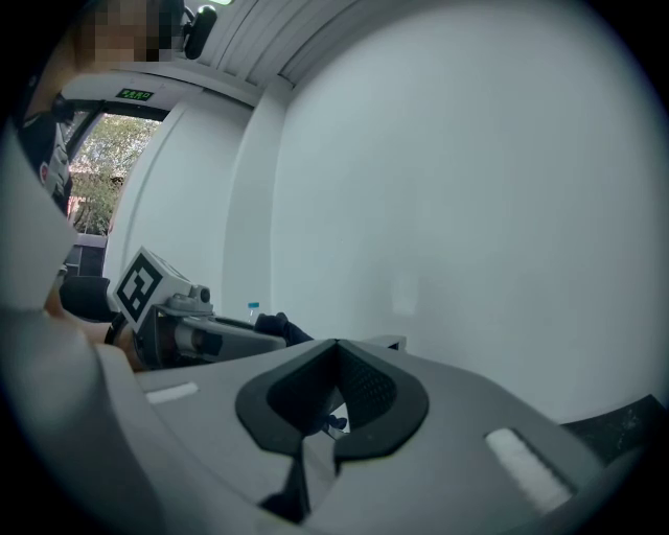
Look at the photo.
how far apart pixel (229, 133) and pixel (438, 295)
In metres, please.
approx. 1.551 m
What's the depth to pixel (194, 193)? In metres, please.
approx. 0.688 m
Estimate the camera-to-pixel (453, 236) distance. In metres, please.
approx. 0.220 m
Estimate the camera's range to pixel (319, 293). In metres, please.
approx. 0.427 m
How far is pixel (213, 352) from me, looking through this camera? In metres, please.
approx. 0.102 m
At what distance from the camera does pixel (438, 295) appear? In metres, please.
approx. 0.229 m
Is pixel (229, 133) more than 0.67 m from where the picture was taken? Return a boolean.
true
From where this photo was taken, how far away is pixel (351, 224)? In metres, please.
approx. 0.370 m
